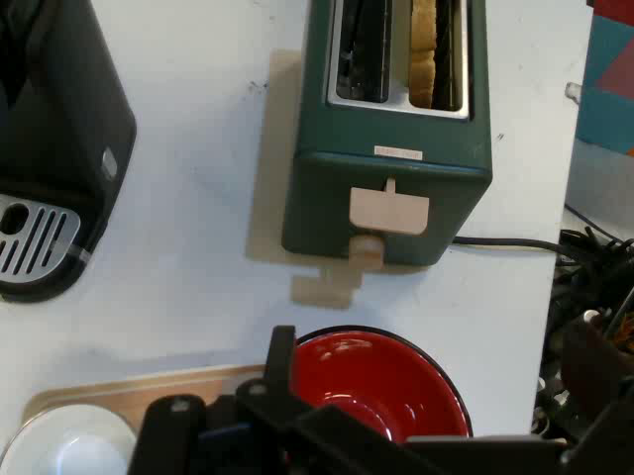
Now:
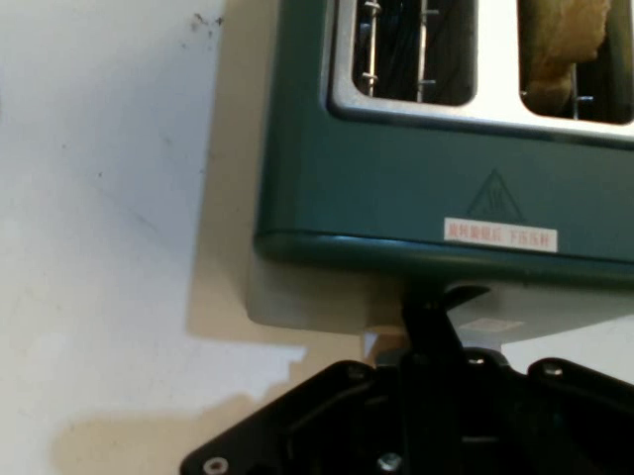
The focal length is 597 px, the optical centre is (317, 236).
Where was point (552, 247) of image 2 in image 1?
[420, 158]
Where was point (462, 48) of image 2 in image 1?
[386, 81]
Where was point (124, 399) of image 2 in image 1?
[210, 291]
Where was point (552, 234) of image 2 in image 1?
[420, 153]
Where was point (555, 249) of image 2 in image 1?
[421, 159]
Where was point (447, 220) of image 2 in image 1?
[375, 146]
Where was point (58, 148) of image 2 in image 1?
[171, 155]
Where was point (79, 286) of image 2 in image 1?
[184, 230]
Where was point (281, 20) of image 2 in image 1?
[306, 69]
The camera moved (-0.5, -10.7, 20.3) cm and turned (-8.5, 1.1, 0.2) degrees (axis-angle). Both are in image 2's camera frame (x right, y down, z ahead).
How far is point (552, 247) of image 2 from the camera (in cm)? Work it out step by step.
Same point in image 1: (420, 158)
Lens distortion: small
Without the rotation = (420, 158) rotated by (8.5, -1.1, -0.2) degrees = (411, 65)
Parallax in y = 65 - 247 = -182 px
Pixels from centre = 65 - 236 = -171 px
Depth = (focal length * move down - pixels from centre * move ahead) / parallax = (597 * (-10.7) - (-171) * 20.3) / (-182) = (-6387.9 - (-3471.3)) / (-182) = -2916.6 / (-182) = 16.0 cm
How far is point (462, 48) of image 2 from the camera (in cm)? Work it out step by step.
Same point in image 1: (386, 81)
Lens distortion: small
Without the rotation = (386, 81) rotated by (8.5, -1.1, -0.2) degrees = (377, -18)
Parallax in x = 377 - 462 = -85 px
Pixels from centre = 377 - 317 = 60 px
Depth = (focal length * move right - pixels from centre * move ahead) / parallax = (597 * (-0.5) - 60 * 20.3) / (-85) = (-298.5 - 1218) / (-85) = -1516.5 / (-85) = 17.8 cm
